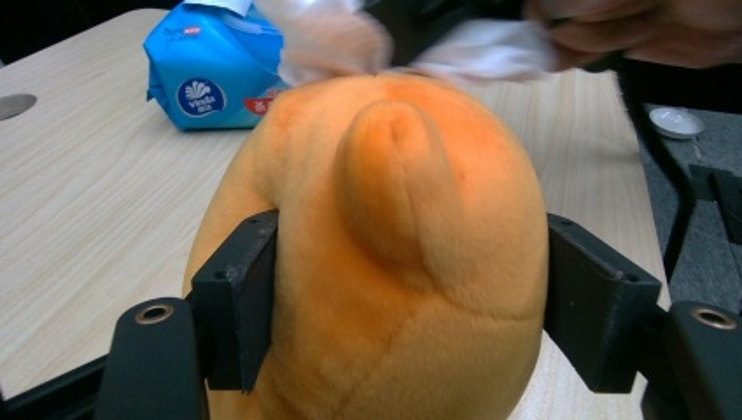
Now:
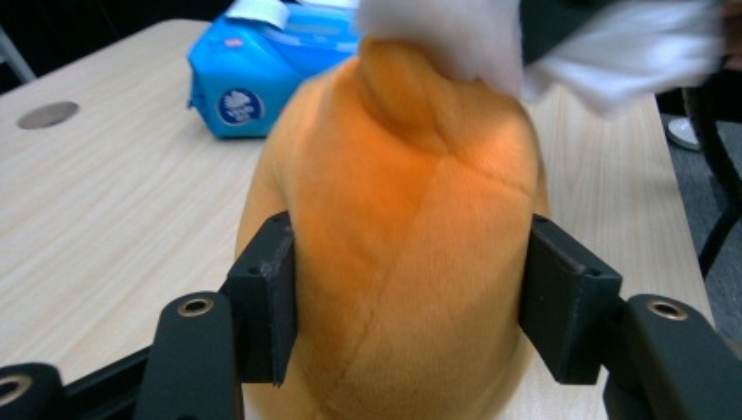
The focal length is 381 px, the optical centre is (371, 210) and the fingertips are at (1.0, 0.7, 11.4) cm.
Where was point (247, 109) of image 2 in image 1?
[208, 99]
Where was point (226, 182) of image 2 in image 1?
[188, 175]
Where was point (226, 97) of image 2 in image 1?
[186, 87]
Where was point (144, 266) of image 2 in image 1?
[98, 263]
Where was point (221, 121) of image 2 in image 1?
[182, 112]
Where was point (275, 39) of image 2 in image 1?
[236, 26]
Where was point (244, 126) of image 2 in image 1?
[206, 118]
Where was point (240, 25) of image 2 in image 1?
[199, 12]
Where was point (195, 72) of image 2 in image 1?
[152, 62]
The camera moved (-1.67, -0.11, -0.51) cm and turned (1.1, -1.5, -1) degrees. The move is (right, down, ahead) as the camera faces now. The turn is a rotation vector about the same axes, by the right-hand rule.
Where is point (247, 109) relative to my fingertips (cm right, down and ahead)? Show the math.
In image 1: (208, 99)
Lens distortion: small
Without the rotation = (208, 99) rotated by (-1.1, 1.5, 1) degrees = (222, 105)
Parallax in x = 222 − 247 = -25 px
Pixels from centre = 222 − 371 = -149 px
Depth = (focal length × move right − pixels from centre × move ahead) / parallax = (381 × (-1.67) − (-149) × (-0.51)) / (-25) = (-636.27 − 75.99) / (-25) = -712.26 / (-25) = 28.5 cm
Right of the camera = (x − centre x) × depth / focal length = (247 − 371) × 28.5 / 381 = -9.3 cm
Down from the camera = (y − centre y) × depth / focal length = (109 − 210) × 28.5 / 381 = -7.6 cm
From the fingertips = (right, down, depth) − fingertips = (-9.3, -7.6, 28.5) − (1.0, 0.7, 11.4) = (-10.3, -8.3, 17.1) cm
Would closing now pinch that exact spot? no
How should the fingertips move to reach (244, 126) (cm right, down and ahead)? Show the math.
In image 1: (206, 118)
Lens distortion: small
Without the rotation = (206, 118) rotated by (-1.1, 1.5, 1) degrees = (220, 124)
Parallax in x = 220 − 244 = -24 px
Pixels from centre = 220 − 371 = -151 px
Depth = (focal length × move right − pixels from centre × move ahead) / parallax = (381 × (-1.67) − (-151) × (-0.51)) / (-24) = (-636.27 − 77.01) / (-24) = -713.28 / (-24) = 29.7 cm
Right of the camera = (x − centre x) × depth / focal length = (244 − 371) × 29.7 / 381 = -9.9 cm
Down from the camera = (y − centre y) × depth / focal length = (126 − 210) × 29.7 / 381 = -6.5 cm
From the fingertips = (right, down, depth) − fingertips = (-9.9, -6.5, 29.7) − (1.0, 0.7, 11.4) = (-10.9, -7.2, 18.3) cm
Would closing now pinch that exact spot? no
